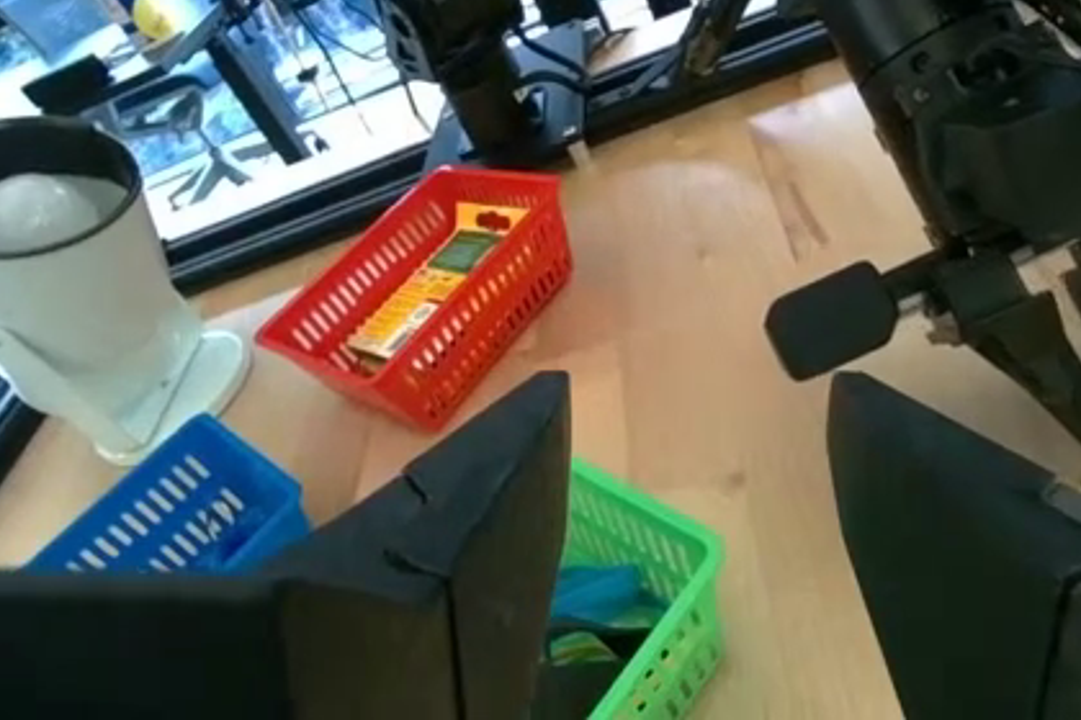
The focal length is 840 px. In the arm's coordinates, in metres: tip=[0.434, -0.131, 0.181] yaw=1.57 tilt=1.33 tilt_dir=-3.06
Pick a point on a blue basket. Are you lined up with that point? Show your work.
Blue basket: at (196, 513)
Where the gripper would land if it went straight down: below the picture
Gap right in the picture ~ -0.291 m
Gap up in the picture ~ 0.187 m
Picture right, in the arm's axes = (cos(yaw), sin(yaw)) = (cos(1.57), sin(1.57)) = (0.001, 1.000)
Picture up, in the arm's axes = (-sin(yaw), cos(yaw)) = (-1.000, 0.001)
Move = gap right * picture right + gap up * picture up = -0.291 * (0.001, 1.000) + 0.187 * (-1.000, 0.001) = (-0.187, -0.291) m
Goal = tip + move = (0.434, -0.131) + (-0.187, -0.291) = (0.247, -0.422) m
Length of the move = sqrt((-0.187)**2 + (-0.291)**2) = 0.346 m
Lined up (within 0.02 m)? 0.346 >= 0.02, so no
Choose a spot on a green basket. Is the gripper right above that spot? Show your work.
Green basket: at (626, 531)
Where the gripper would land if it went straight down: below the picture
Gap right in the picture ~ -0.062 m
Gap up in the picture ~ 0.104 m
Picture right, in the arm's axes = (cos(yaw), sin(yaw)) = (cos(1.57), sin(1.57)) = (0.001, 1.000)
Picture up, in the arm's axes = (-sin(yaw), cos(yaw)) = (-1.000, 0.001)
Move = gap right * picture right + gap up * picture up = -0.062 * (0.001, 1.000) + 0.104 * (-1.000, 0.001) = (-0.104, -0.062) m
Goal = tip + move = (0.434, -0.131) + (-0.104, -0.062) = (0.330, -0.193) m
Length of the move = sqrt((-0.104)**2 + (-0.062)**2) = 0.121 m
Lined up (within 0.02 m)? 0.121 >= 0.02, so no
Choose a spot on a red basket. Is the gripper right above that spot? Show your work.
Red basket: at (443, 361)
Where the gripper would land if it went straight down: below the picture
Gap right in the picture ~ -0.159 m
Gap up in the picture ~ 0.237 m
Picture right, in the arm's axes = (cos(yaw), sin(yaw)) = (cos(1.57), sin(1.57)) = (0.001, 1.000)
Picture up, in the arm's axes = (-sin(yaw), cos(yaw)) = (-1.000, 0.001)
Move = gap right * picture right + gap up * picture up = -0.159 * (0.001, 1.000) + 0.237 * (-1.000, 0.001) = (-0.237, -0.159) m
Goal = tip + move = (0.434, -0.131) + (-0.237, -0.159) = (0.197, -0.290) m
Length of the move = sqrt((-0.237)**2 + (-0.159)**2) = 0.285 m
Lined up (within 0.02 m)? 0.285 >= 0.02, so no
